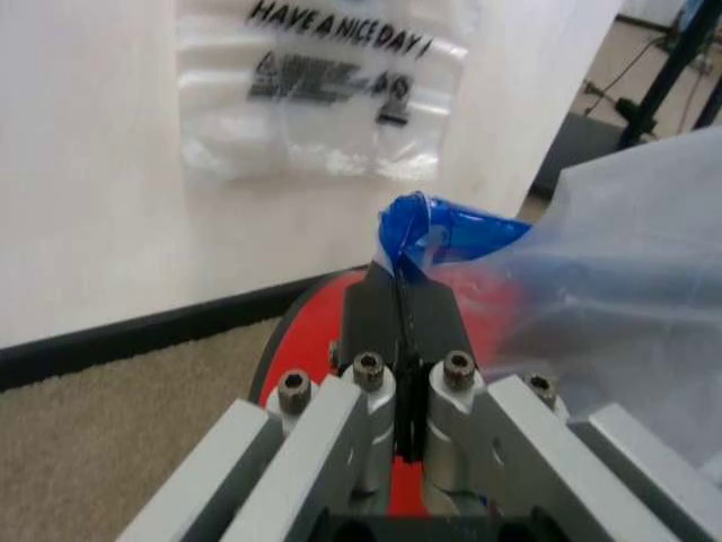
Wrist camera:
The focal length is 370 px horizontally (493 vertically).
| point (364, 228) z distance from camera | 57.3 cm |
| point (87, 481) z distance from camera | 39.6 cm |
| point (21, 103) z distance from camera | 29.0 cm |
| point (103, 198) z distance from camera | 35.9 cm |
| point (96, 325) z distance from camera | 43.5 cm |
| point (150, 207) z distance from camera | 38.7 cm |
